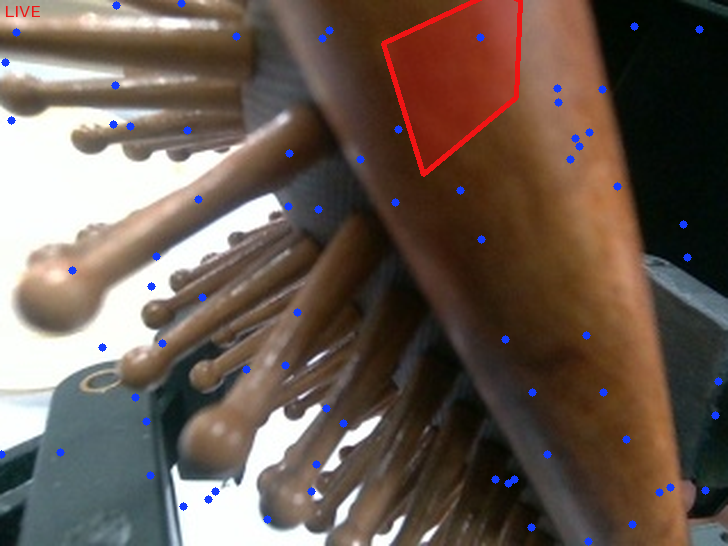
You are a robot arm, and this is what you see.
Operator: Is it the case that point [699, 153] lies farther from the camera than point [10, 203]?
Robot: yes
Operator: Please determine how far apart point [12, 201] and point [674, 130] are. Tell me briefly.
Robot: ~1.092m
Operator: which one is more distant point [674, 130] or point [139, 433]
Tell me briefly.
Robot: I think point [674, 130].
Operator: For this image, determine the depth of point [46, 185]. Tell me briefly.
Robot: 0.338m or so.
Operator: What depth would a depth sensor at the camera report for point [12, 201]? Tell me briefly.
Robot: Approximately 0.313m.
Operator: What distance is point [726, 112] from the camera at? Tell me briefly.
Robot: 0.900m, roughly.
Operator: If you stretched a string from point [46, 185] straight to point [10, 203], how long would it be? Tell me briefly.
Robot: Best guess: 0.032m.
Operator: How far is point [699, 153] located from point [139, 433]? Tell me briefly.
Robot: Looks like 1.154m.
